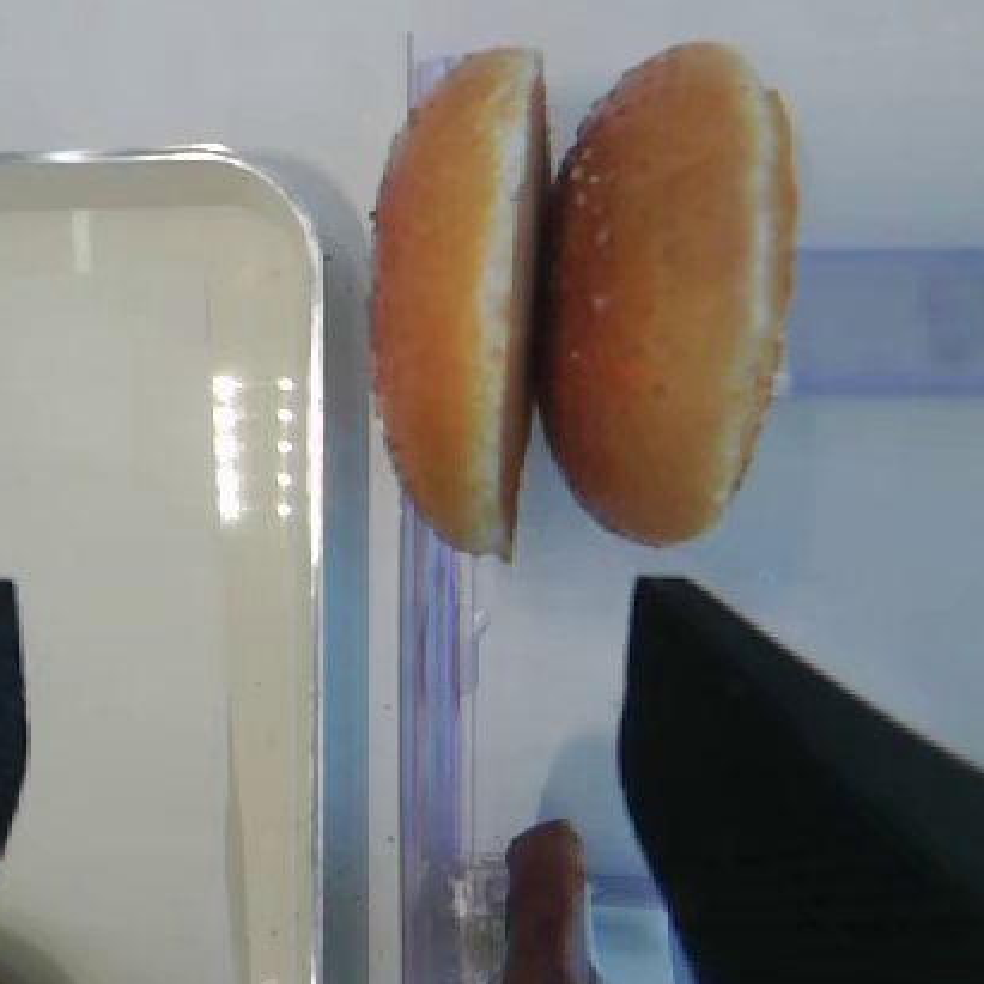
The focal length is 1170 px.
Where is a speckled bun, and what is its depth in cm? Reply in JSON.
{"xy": [666, 290], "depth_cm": 18.6}
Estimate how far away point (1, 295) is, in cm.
30.5
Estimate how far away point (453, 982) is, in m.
0.296
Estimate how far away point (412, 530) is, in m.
0.293
